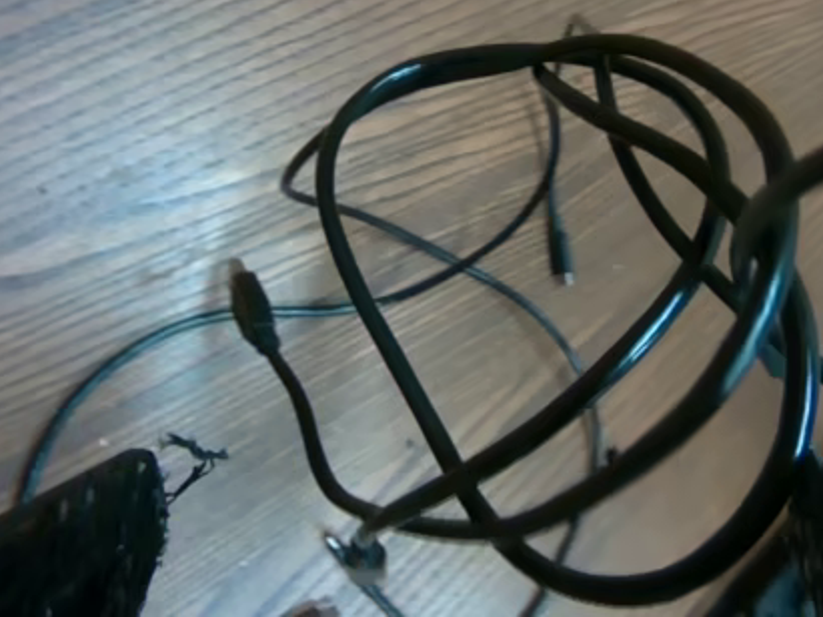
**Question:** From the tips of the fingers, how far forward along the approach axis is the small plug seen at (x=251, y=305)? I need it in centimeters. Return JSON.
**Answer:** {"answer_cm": 18.4}

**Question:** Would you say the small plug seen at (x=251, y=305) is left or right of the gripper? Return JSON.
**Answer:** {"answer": "left"}

